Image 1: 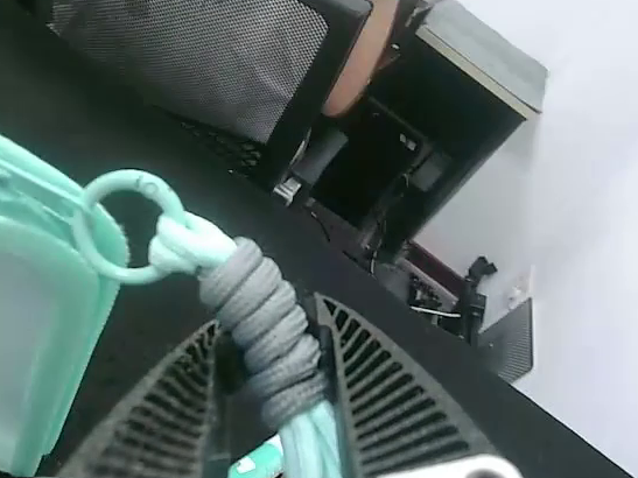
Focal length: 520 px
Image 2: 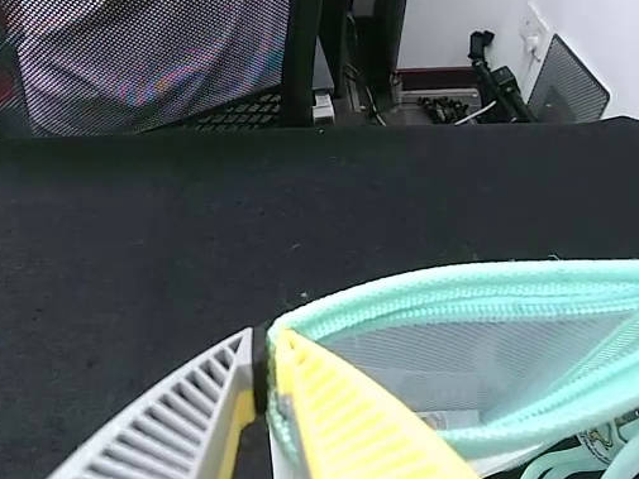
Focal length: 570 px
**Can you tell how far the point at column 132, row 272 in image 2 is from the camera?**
390 mm

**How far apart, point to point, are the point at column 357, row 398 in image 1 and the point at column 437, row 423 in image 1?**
16 mm

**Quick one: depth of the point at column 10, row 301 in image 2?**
385 mm

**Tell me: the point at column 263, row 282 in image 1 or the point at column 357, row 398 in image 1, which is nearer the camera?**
the point at column 357, row 398 in image 1

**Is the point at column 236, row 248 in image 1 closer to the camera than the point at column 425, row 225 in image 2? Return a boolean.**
true

